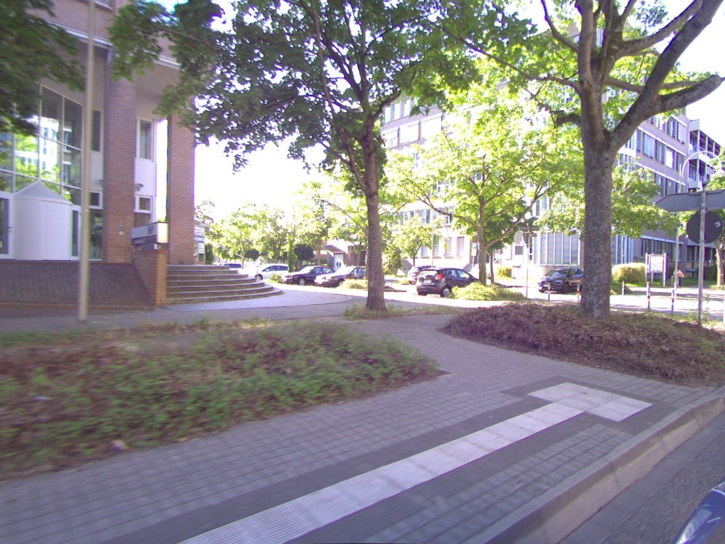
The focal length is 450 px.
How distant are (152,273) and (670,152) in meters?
58.9

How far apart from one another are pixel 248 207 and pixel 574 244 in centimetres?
2952

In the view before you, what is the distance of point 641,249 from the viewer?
45.9 metres

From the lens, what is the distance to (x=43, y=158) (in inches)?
772

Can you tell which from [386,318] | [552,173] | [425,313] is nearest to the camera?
[386,318]

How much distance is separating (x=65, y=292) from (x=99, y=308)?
1894 millimetres

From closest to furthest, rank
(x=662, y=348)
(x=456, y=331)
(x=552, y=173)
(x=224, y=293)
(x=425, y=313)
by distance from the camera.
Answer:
(x=662, y=348)
(x=456, y=331)
(x=425, y=313)
(x=224, y=293)
(x=552, y=173)

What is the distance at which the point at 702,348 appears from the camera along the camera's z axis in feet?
20.5

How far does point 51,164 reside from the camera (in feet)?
64.7

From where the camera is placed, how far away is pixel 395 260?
53.9 meters

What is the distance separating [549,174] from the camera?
19.8 metres

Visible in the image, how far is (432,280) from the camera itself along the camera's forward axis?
20707 millimetres

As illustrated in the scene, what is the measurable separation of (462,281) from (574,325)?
13903mm

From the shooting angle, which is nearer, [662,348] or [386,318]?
[662,348]

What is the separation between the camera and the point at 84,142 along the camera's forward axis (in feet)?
22.5

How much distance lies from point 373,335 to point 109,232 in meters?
10.8

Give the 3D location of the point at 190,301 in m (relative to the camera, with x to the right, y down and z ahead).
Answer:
(-4.83, 0.79, 12.71)

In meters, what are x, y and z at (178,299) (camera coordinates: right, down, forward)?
(-5.08, 0.74, 12.47)

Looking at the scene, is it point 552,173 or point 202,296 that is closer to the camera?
point 202,296

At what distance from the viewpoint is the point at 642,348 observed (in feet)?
21.2

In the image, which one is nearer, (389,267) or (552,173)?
(552,173)

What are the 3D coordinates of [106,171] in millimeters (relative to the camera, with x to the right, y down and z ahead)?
(-8139, -3071, 14343)

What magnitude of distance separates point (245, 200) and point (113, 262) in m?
24.1
